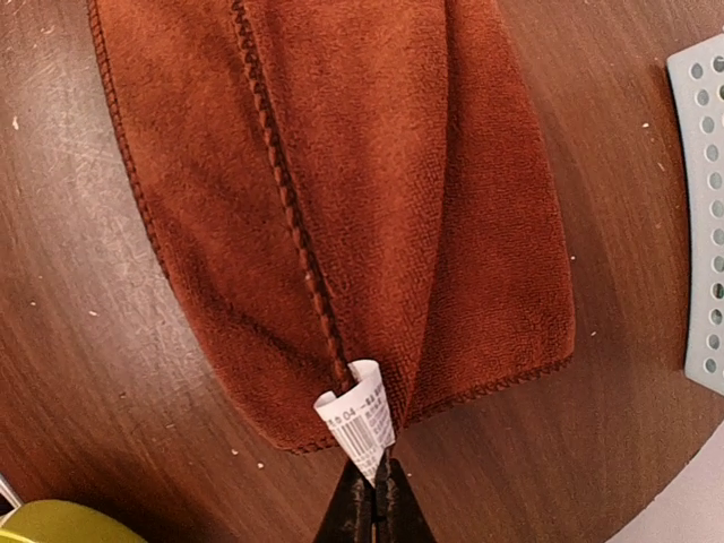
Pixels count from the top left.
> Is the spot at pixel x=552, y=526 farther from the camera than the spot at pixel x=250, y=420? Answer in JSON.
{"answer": true}
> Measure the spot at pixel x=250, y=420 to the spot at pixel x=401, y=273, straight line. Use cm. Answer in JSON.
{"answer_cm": 7.4}
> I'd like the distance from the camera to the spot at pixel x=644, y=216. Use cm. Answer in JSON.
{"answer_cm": 15.8}
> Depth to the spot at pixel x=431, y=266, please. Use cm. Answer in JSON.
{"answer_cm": 12.5}
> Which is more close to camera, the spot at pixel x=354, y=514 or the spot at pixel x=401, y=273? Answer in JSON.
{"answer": "spot at pixel x=354, y=514"}
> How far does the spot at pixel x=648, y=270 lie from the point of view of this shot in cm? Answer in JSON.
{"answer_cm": 16.2}
